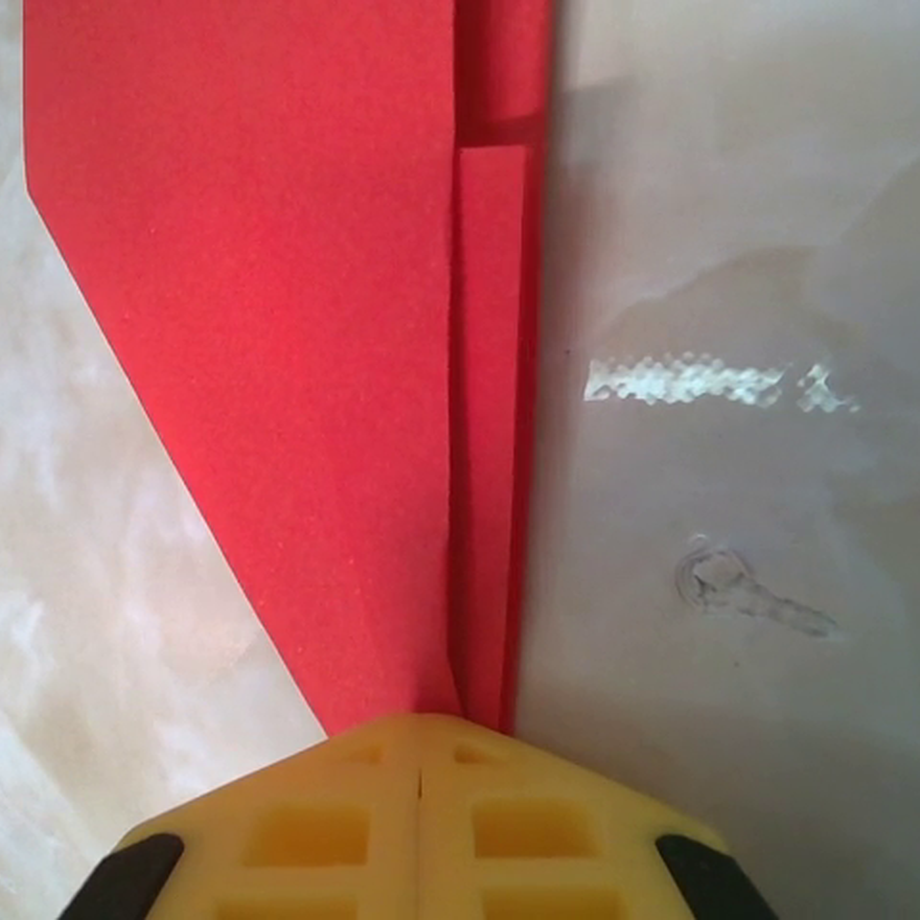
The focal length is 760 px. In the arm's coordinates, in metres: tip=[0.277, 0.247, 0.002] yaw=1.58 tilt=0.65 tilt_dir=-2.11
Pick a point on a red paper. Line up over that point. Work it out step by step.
Red paper: at (240, 158)
Where the gripper would land: (431, 749)
Error right in the picture ≈ -0.027 m
Error up in the picture ≈ 0.074 m
Picture right, in the arm's axes = (cos(yaw), sin(yaw)) = (cos(1.58), sin(1.58)) = (-0.009, 1.000)
Picture up, in the arm's axes = (-sin(yaw), cos(yaw)) = (-1.000, -0.009)
Move = error right × picture right + error up × picture up = -0.027 × (-0.009, 1.000) + 0.074 × (-1.000, -0.009) = (-0.074, -0.028) m
Goal = tip + move = (0.277, 0.247) + (-0.074, -0.028) = (0.203, 0.219) m
Distance to move = √((-0.074)² + (-0.028)²) = 0.079 m
Already lined up (within 0.02 m)? 0.079 ≥ 0.02, so no
